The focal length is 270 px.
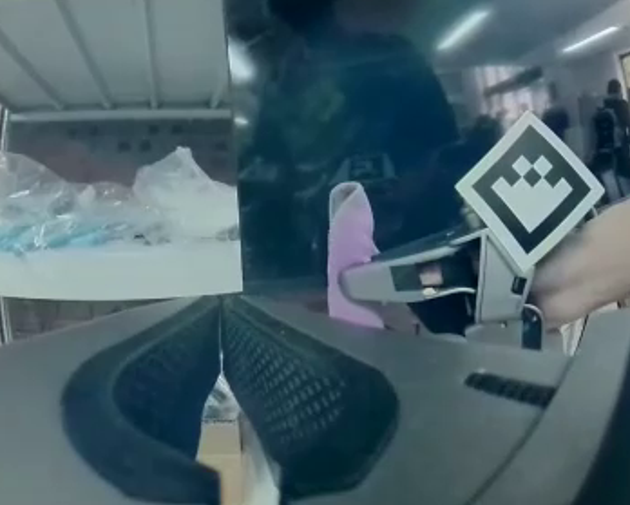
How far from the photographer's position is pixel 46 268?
213mm

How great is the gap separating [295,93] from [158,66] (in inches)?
20.01

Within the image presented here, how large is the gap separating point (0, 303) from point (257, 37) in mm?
1124

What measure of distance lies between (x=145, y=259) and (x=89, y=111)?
83.2 cm

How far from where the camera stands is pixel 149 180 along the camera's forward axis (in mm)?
442

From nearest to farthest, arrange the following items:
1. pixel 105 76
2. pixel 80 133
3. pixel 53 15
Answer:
pixel 53 15 < pixel 105 76 < pixel 80 133

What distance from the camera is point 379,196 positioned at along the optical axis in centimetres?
31.7

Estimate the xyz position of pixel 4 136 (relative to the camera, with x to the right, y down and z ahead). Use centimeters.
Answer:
(-104.0, -31.9, 47.7)

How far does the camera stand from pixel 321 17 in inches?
9.82

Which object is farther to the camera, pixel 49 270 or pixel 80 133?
pixel 80 133

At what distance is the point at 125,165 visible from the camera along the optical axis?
775 mm

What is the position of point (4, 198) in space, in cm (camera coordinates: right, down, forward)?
(-33.7, -3.2, 17.5)

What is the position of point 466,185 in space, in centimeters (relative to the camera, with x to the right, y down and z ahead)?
(9.6, -3.6, 17.0)

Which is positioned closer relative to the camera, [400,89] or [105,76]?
[400,89]

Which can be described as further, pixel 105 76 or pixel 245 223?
pixel 105 76

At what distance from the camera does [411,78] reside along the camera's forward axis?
29.9 cm

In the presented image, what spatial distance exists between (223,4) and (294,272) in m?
0.314

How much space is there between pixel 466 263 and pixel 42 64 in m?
0.851

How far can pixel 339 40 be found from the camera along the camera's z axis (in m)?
0.264

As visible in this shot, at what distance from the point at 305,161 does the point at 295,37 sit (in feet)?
0.480

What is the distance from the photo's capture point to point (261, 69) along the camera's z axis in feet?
0.794

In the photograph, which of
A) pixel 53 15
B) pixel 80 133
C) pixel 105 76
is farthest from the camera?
pixel 80 133

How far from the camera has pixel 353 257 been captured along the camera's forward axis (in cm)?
26.4
